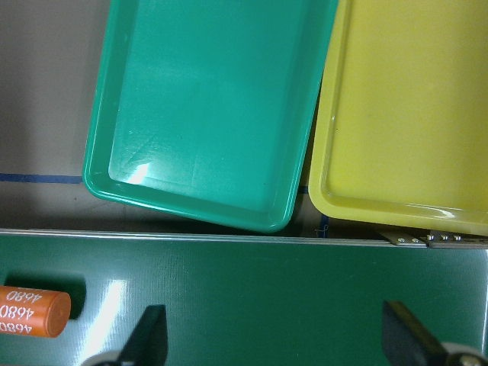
Query: Do you know how far the fingertips are from the orange cylinder?
Result: approximately 29.0 cm
